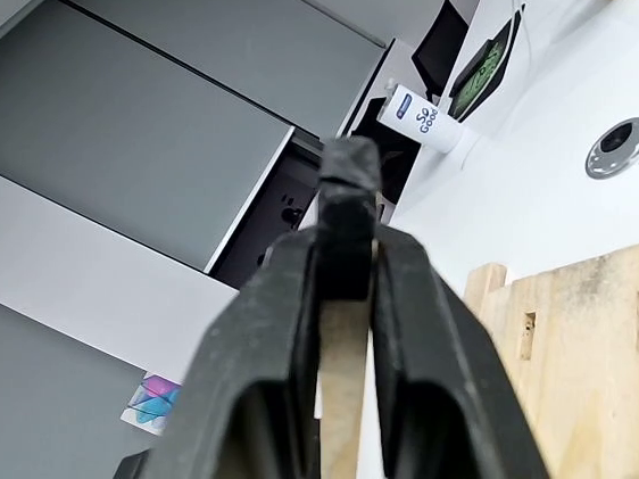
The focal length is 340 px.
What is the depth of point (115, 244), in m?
1.656
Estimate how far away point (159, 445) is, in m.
0.046
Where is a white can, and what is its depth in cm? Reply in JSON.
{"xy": [407, 114], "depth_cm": 70.2}
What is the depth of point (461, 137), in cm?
71.7
